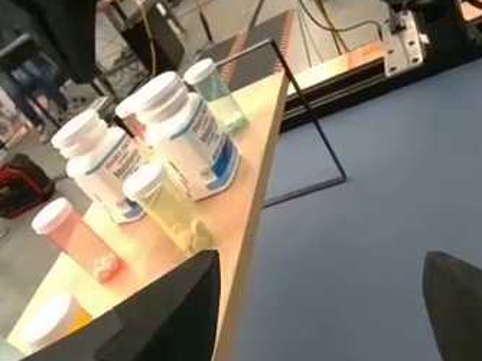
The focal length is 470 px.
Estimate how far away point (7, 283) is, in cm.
288.4
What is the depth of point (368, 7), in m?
3.019
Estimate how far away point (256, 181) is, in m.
0.329
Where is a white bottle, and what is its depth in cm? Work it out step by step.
Pixel: (188, 140)
Edge pixels: (143, 87), (228, 186)
Size in pixels = sqrt((228 - 143)^2 + (186 - 87)^2) = 130 px
Physical size: about 8.8 cm
Depth = focal length * physical size / size in pixels = 470 * 8.8 / 130 = 31.8 cm
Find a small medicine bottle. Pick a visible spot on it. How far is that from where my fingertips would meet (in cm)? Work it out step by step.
Where the fingertips would meet: at (324, 270), depth: about 11.0 cm
Small medicine bottle: at (150, 189), depth: about 26.2 cm
Ahead = object depth - fingertip depth = 26.2 - 11.0 = 15.2 cm
Right of the fingertips: about -8.3 cm
Down from the fingertips: about -1.9 cm
Distance = sqrt(ahead^2 + right^2 + down^2) = sqrt(15.2^2 + (-8.3)^2 + (-1.9)^2) = 17.4 cm
